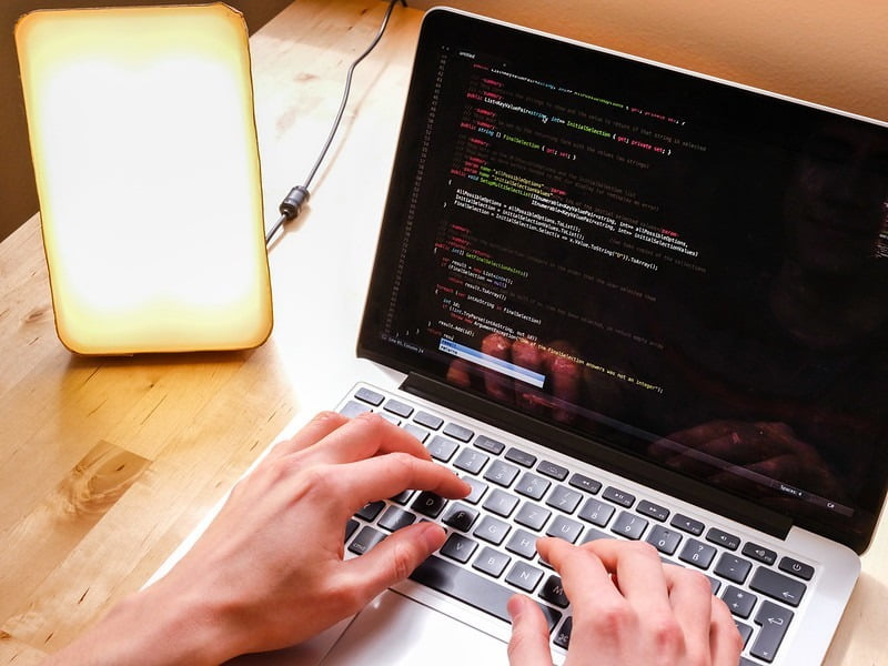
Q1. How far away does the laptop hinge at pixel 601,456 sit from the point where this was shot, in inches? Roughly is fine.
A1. 34 inches.

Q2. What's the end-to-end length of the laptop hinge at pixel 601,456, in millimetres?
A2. 235 millimetres, roughly.

